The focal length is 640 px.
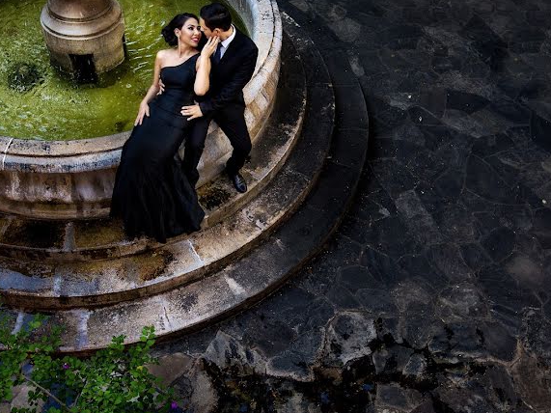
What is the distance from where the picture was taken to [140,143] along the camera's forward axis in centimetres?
479

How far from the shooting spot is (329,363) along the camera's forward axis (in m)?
5.29

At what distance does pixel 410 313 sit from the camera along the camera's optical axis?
5.64 meters

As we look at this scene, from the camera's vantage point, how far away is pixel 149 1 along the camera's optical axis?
23.7ft

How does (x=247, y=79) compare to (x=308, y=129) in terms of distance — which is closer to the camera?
(x=247, y=79)

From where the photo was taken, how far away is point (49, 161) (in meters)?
4.91

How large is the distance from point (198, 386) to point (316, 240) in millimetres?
1677

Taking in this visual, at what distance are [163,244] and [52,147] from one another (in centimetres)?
122

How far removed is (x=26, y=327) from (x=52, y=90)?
255 centimetres

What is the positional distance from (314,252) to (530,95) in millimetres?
3417

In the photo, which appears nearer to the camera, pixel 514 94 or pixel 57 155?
pixel 57 155

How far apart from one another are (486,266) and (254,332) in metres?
2.27

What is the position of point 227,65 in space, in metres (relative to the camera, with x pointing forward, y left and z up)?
(4.86, 0.37, 1.07)

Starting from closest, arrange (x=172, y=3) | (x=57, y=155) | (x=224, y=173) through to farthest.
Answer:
(x=57, y=155)
(x=224, y=173)
(x=172, y=3)

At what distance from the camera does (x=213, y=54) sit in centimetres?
489

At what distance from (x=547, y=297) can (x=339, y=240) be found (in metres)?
1.93

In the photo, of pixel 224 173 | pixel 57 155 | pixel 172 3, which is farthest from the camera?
pixel 172 3

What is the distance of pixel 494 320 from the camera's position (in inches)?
222

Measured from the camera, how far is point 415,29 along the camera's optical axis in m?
7.95

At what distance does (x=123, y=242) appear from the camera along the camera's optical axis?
5.30 meters

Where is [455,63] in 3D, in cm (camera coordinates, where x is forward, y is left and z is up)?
(761, -214, 170)

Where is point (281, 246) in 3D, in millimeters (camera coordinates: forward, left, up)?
(5813, -52, -363)

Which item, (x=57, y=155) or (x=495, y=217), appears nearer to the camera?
(x=57, y=155)
